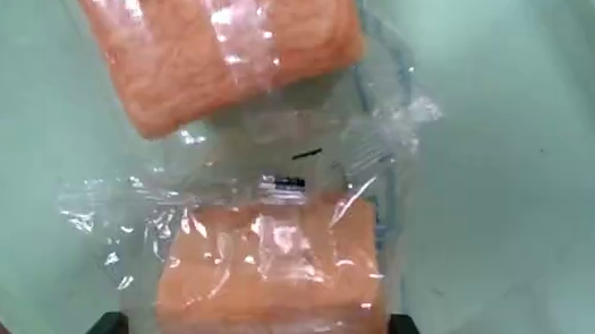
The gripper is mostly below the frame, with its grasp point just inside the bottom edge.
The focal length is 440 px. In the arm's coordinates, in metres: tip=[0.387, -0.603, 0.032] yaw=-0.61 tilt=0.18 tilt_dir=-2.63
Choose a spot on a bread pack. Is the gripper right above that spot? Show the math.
Bread pack: pixel (272, 319)
Spot straight below the gripper: (260, 320)
Error right in the picture ≈ 0.007 m
Error up in the picture ≈ 0.020 m
Picture right, in the arm's axes = (cos(yaw), sin(yaw)) = (cos(-0.61), sin(-0.61)) = (0.820, -0.573)
Picture up, in the arm's axes = (-sin(yaw), cos(yaw)) = (0.573, 0.820)
Move = error right × picture right + error up × picture up = 0.007 × (0.820, -0.573) + 0.020 × (0.573, 0.820) = (0.017, 0.012) m
Target = tip + move = (0.387, -0.603) + (0.017, 0.012) = (0.404, -0.591) m
Length of the move = √(0.017² + 0.012²) = 0.021 m
Lined up (within 0.02 m)? 0.021 ≥ 0.02, so no
